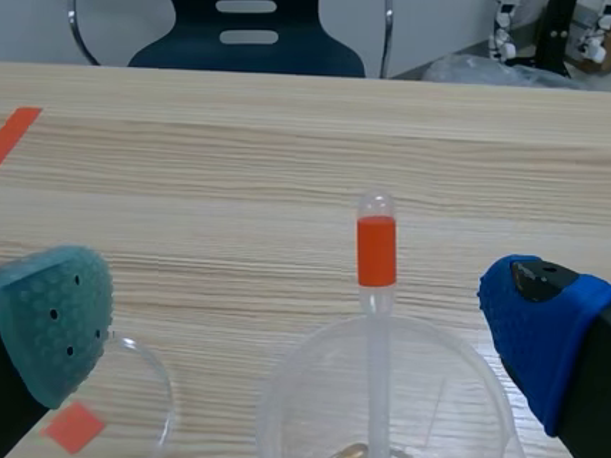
Prompt: How far into the scene is the surface at [588, 210], counting from the camera in cm? Leave out the unit.
Response: 34.7

Prompt: Tell me how far into the scene the surface at [147, 34] sits, measured from the camera. Measure in cm. Leave out the unit.
Response: 118.7

Prompt: Which is nearer to the camera, would you say: the surface at [286, 453] or the surface at [213, 113]?
Response: surface at [286, 453]

Prompt: I need the depth offset of the surface at [233, 136] relative to the surface at [377, 246], please. Measure in cm. Leave out the unit.
Response: 24.4

Prompt: Tell me how far it is between the surface at [588, 210] and the surface at [213, 113]. Measure in cm. Leave out the unit.
Response: 27.5

